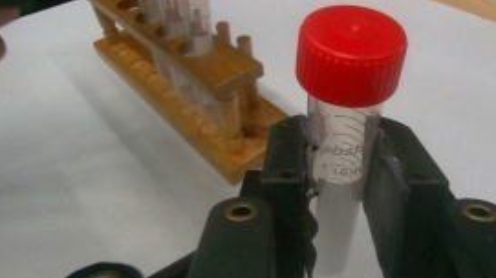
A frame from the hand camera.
[request] How broad is the red cap at (350, 37)?
[reply] Around 1.7 centimeters across.
